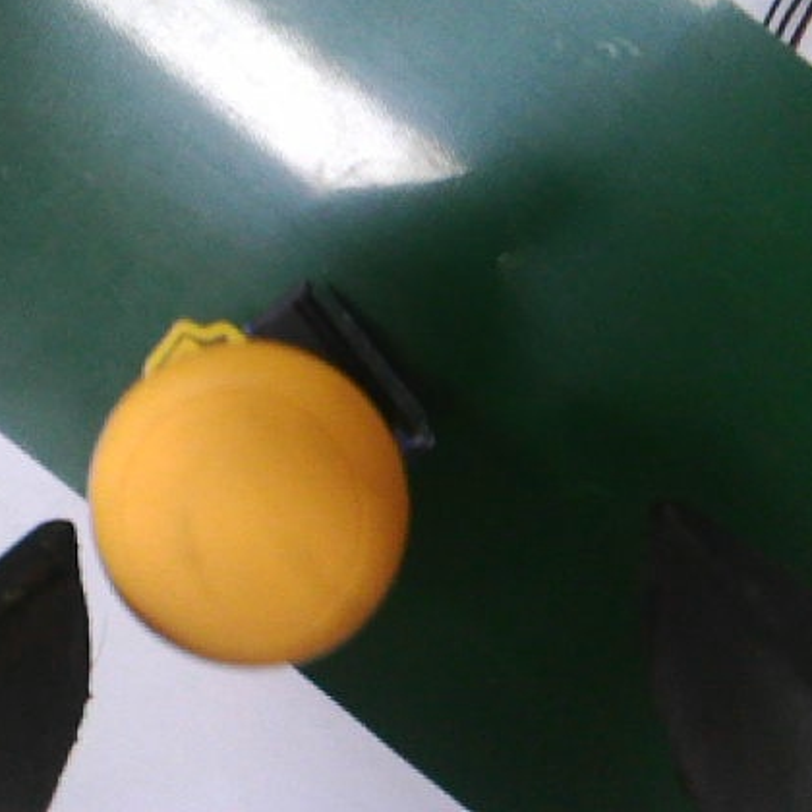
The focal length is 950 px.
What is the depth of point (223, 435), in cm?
10.9
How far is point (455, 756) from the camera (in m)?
0.19
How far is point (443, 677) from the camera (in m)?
0.19
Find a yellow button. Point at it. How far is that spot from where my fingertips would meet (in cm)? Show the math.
Where the fingertips would meet: pixel (380, 586), depth ≈ 11.7 cm
Yellow button: pixel (248, 488), depth ≈ 10.7 cm
Forward = object depth - fingertip depth = 10.7 - 11.7 = -1.0 cm
Right of the fingertips ≈ -1.5 cm
Down from the fingertips ≈ -1.4 cm
Total distance = √(forward² + right² + down²) = √((-1.0)² + (-1.5)² + (-1.4)²) = 2.3 cm
